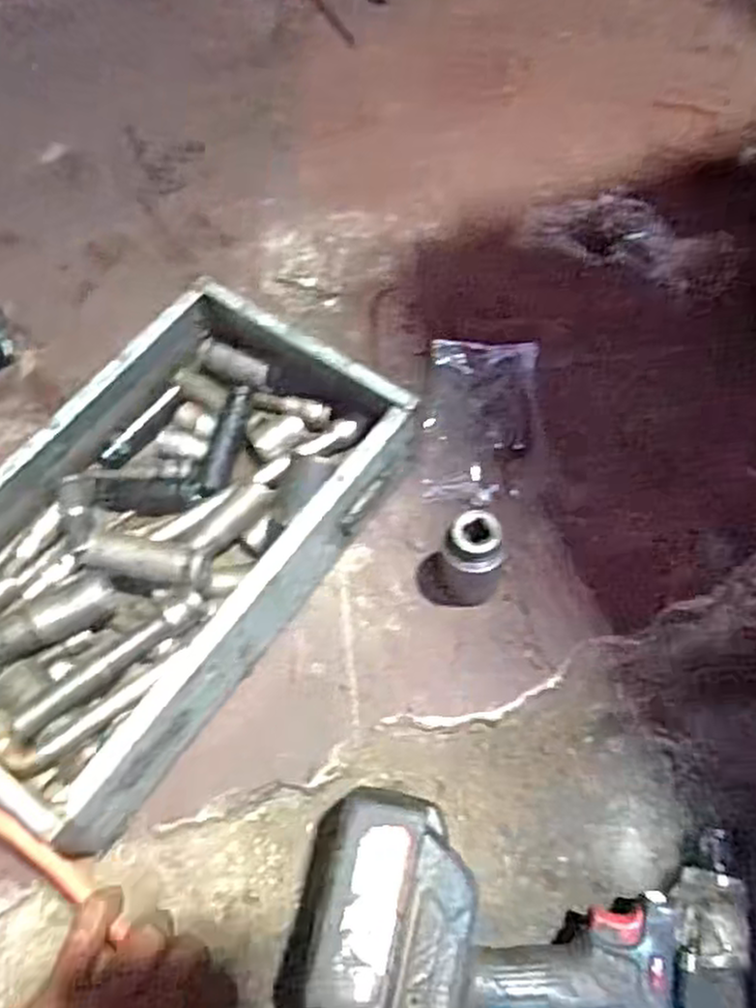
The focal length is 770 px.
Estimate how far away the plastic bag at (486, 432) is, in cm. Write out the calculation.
Edge pixels: (479, 343), (479, 503)
True span ≈ 12.2 cm
Span in the image = 503 − 343 = 160 px
Distance from the camera = focal length × true span ÷ span in the image = 770 × 12.2 ÷ 160 = 58.7 cm
